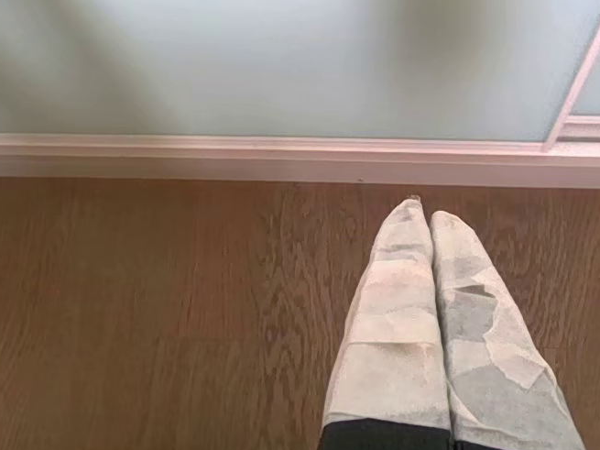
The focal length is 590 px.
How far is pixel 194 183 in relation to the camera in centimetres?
82.8

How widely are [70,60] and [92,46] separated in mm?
38

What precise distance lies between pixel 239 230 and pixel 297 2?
0.328 meters

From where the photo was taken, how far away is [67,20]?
23.68 inches

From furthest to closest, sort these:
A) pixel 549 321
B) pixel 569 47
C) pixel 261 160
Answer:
pixel 261 160 > pixel 549 321 > pixel 569 47

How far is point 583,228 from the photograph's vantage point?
729mm

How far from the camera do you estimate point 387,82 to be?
2.095 ft

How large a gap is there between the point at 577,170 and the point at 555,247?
103mm

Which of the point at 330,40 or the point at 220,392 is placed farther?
the point at 220,392

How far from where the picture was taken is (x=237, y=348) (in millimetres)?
729

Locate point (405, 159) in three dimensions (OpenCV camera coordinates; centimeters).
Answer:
(13.6, -8.4, 74.6)

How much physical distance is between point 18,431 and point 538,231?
68.2 centimetres

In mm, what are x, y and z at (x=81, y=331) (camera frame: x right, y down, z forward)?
(-268, 133, 764)

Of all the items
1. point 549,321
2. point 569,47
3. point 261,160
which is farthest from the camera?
point 261,160

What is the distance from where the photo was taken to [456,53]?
1.940ft

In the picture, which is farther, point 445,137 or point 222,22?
point 445,137

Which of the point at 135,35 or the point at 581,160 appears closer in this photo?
the point at 135,35

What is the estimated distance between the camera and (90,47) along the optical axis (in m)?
0.634

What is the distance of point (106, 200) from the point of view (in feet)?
2.735

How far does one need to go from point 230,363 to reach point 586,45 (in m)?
0.533

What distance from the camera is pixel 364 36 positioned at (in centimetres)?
58.0

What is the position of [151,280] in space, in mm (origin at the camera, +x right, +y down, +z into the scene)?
(-187, 72, 779)

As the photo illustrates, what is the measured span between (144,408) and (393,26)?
20.21 inches
